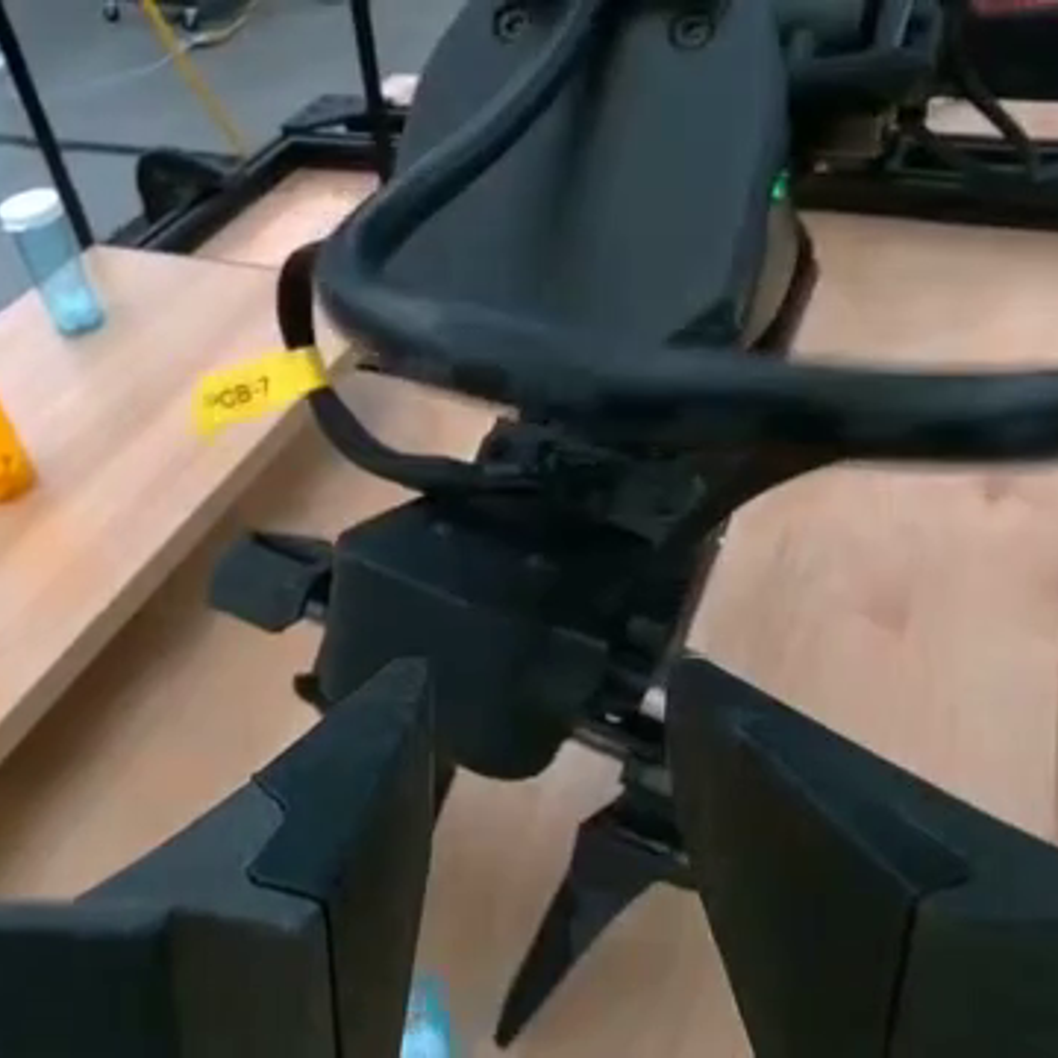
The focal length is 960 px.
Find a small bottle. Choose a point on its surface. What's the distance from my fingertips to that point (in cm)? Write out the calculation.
Where the fingertips would meet: pixel (545, 704), depth ~ 11.0 cm
Small bottle: pixel (33, 221), depth ~ 40.7 cm
Forward = object depth - fingertip depth = 40.7 - 11.0 = 29.7 cm
Right of the fingertips ~ -19.2 cm
Down from the fingertips ~ -15.5 cm
Straight-line distance = sqrt(forward**2 + right**2 + down**2) = sqrt(29.7**2 + (-19.2)**2 + (-15.5)**2) = 38.6 cm
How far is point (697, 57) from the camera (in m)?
0.136
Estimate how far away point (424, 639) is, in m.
0.167
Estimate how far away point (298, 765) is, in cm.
7.6
